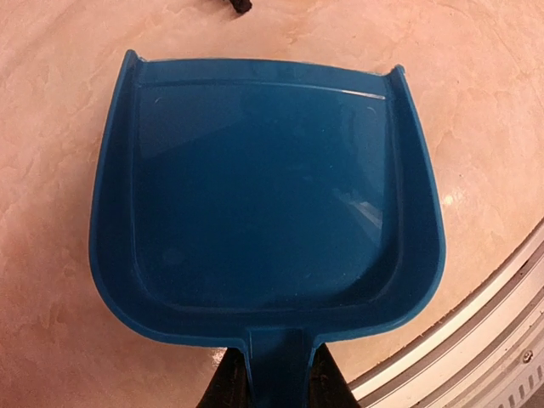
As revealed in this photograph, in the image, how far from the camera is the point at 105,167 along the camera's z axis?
0.281ft

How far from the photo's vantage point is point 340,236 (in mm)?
104

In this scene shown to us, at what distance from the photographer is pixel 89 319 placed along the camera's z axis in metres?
0.141

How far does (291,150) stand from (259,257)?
0.040 meters

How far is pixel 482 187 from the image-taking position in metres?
0.145

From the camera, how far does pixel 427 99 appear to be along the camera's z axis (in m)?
0.146

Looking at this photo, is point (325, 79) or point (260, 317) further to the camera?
point (325, 79)

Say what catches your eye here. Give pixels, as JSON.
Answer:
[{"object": "black scrap", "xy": [234, 5]}]

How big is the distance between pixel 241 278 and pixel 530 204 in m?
0.187

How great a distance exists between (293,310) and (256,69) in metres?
0.093

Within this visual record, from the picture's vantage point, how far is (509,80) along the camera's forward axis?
14.8cm

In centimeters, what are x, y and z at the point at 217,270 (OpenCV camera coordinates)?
(-1.9, 2.2, 9.8)

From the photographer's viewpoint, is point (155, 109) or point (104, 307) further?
point (104, 307)

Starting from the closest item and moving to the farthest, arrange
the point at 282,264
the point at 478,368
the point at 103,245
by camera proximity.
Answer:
the point at 103,245, the point at 282,264, the point at 478,368

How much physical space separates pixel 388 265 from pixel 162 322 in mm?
79

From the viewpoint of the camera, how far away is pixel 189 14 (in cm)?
14.6

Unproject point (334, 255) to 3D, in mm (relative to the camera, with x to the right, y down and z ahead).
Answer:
(22, 18, 103)

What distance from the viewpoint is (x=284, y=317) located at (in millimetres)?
89
